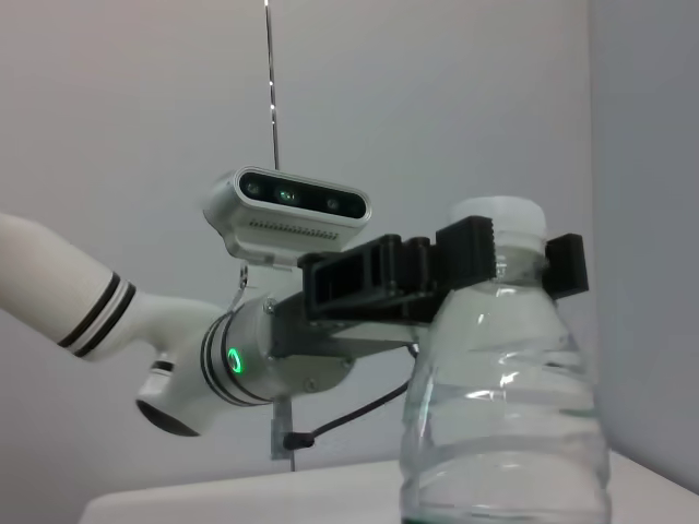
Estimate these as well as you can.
Q: Give me the range from the camera to the surface at [43, 378].
A: Relative to the camera, the surface at [43, 378] sits at a depth of 707 millimeters.
Q: Determine whether the surface at [174, 484] is positioned at a distance of less than 1000 millimeters from the camera.
A: Yep
Q: Range to the surface at [441, 145]?
A: In this image, the depth of the surface at [441, 145] is roughly 789 millimeters.
Q: What's the z-distance of the surface at [165, 214] from the camera?
A: The camera sees the surface at [165, 214] at a depth of 724 millimeters.
Q: What is the true 3D distance from the surface at [329, 102] to the surface at [441, 145]?
A: As the crow flies, the surface at [329, 102] to the surface at [441, 145] is 143 millimeters.
Q: What is the distance between the camera and the surface at [92, 74]?
A: The photo places the surface at [92, 74] at a depth of 702 millimeters.
Q: How far is the surface at [174, 484] from the surface at [165, 214]?
A: As the crow flies, the surface at [174, 484] to the surface at [165, 214] is 299 millimeters.
Q: what is distance of the surface at [108, 415] to the camera
A: The estimated depth of the surface at [108, 415] from the camera is 725 millimeters.
